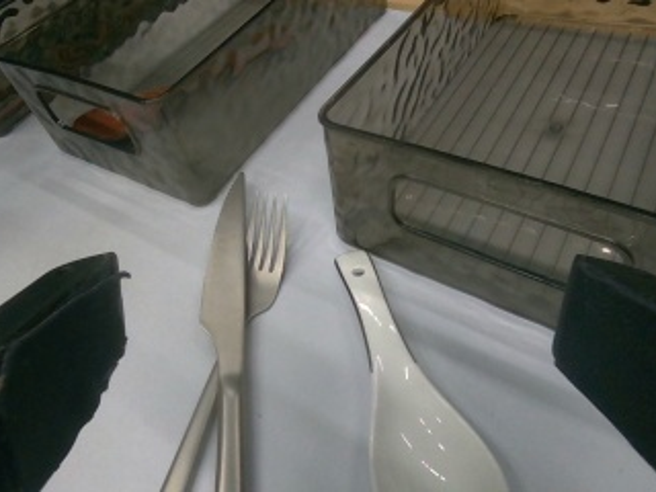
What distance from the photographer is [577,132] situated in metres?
0.268

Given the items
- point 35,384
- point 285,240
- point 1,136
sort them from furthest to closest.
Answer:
1. point 1,136
2. point 285,240
3. point 35,384

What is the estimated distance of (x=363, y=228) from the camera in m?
0.215

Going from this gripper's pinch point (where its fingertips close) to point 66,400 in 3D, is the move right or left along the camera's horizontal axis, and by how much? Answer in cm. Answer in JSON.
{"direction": "left", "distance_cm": 4.0}

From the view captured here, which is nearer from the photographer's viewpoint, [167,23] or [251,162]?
[251,162]

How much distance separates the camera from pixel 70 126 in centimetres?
28.2

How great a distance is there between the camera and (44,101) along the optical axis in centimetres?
26.6

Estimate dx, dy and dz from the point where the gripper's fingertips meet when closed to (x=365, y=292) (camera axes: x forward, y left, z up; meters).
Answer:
(0.090, -0.017, -0.014)

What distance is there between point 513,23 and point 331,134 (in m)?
0.252

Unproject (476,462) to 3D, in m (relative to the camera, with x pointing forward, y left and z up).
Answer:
(0.157, -0.051, -0.074)

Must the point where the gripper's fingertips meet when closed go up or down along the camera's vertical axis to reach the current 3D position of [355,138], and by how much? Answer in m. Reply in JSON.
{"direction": "up", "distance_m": 0.048}

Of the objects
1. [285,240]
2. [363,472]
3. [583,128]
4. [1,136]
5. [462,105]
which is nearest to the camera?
[363,472]

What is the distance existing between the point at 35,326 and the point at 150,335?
0.165 metres

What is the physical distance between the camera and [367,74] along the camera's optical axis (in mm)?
202

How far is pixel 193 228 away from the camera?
0.833 feet

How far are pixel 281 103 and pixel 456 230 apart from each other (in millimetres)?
143

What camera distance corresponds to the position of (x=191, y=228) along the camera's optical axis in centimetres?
25.4

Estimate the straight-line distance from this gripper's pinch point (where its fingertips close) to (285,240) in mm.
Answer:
127

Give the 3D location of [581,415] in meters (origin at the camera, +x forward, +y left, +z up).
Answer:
(0.175, -0.095, -0.064)

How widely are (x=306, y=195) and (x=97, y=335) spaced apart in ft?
0.640

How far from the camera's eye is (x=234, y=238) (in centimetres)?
23.0

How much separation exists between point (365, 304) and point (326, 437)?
57 millimetres

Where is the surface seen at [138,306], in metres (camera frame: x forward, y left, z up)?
(0.225, 0.099, -0.031)

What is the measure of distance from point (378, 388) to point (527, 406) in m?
0.058

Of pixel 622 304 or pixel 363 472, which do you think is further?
pixel 363 472

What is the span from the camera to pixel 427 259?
20.6 centimetres
